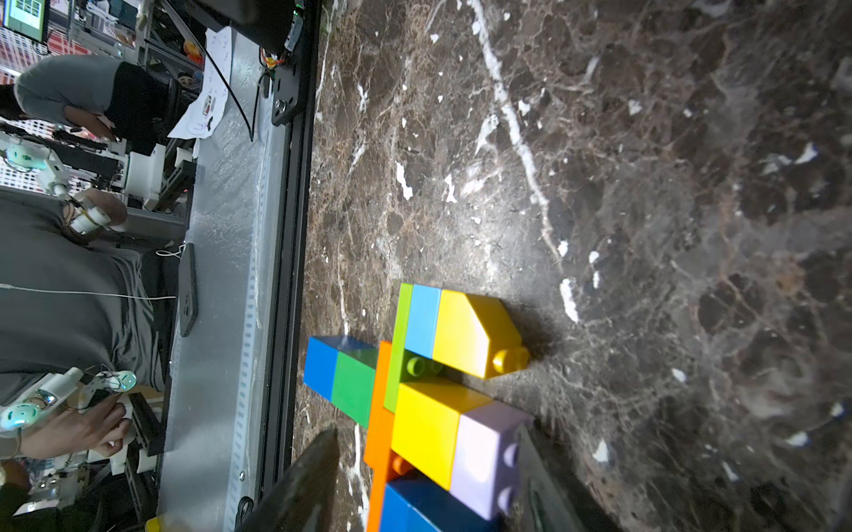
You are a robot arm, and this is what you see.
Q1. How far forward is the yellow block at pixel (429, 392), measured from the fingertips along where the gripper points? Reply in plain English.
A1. Around 1.7 inches forward.

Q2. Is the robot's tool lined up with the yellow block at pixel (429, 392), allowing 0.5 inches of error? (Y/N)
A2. N

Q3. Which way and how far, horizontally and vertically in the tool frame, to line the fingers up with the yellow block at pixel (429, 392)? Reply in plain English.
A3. Move the gripper 0.1 inches right and 1.0 inches down.

